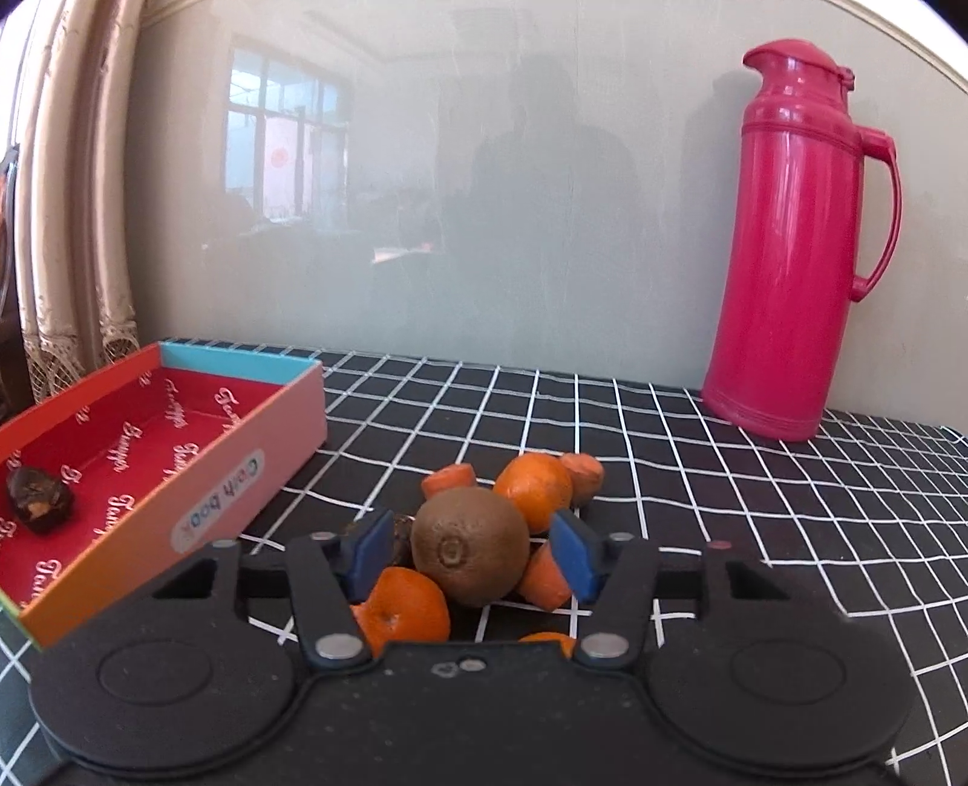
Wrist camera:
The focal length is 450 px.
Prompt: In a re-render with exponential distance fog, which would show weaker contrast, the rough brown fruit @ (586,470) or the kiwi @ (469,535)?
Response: the rough brown fruit

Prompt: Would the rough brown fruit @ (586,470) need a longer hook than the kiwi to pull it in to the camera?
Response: yes

